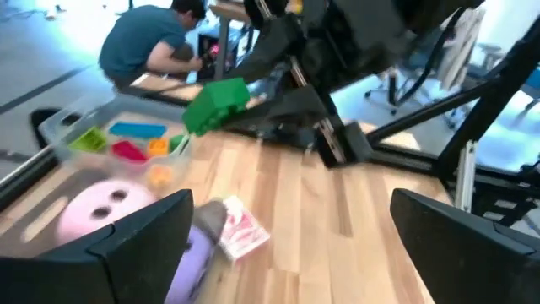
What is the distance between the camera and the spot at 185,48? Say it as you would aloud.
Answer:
One hundred seventy-nine centimetres
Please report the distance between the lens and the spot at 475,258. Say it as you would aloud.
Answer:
Seven centimetres
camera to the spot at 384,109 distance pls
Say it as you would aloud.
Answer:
Two hundred ninety-two centimetres
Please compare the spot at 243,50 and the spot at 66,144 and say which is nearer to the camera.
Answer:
The spot at 66,144
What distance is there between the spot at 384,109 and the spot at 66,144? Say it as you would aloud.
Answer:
Two hundred ninety-six centimetres
